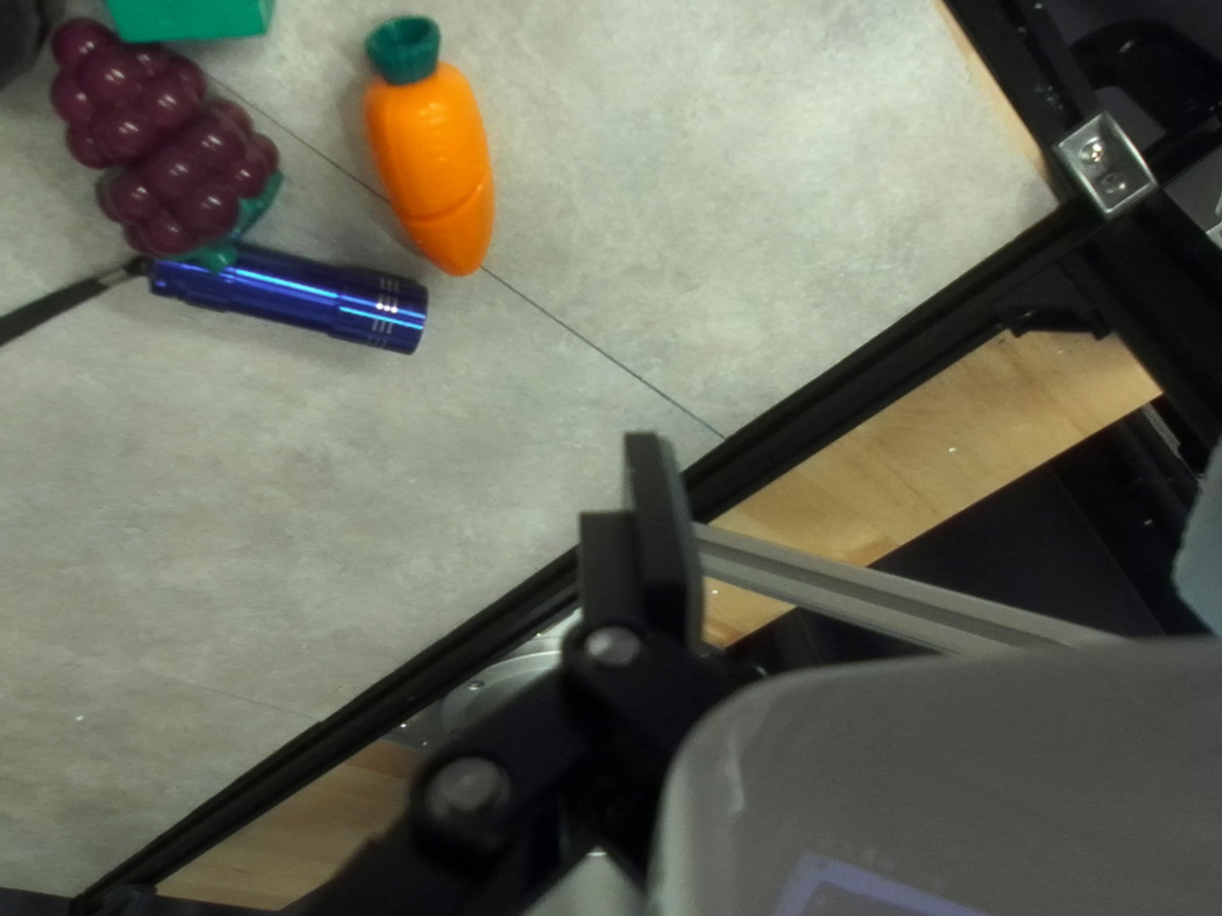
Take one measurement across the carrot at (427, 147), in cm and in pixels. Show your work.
Physical size ≈ 3.4 cm
Edge pixels: (372, 161), (485, 133)
Size in the image = √((485 − 372)² + (161 − 133)²) = 116 px
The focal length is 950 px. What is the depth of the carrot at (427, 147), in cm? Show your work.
Distance = focal length × physical size ÷ size in the image = 950 × 3.4 ÷ 116 = 27.8 cm
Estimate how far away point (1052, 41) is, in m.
0.311
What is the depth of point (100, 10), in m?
0.253
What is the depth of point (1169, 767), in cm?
7.1
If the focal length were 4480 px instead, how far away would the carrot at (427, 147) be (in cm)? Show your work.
Distance = focal length × physical size ÷ size in the image = 4480 × 3.4 ÷ 116 = 131.3 cm
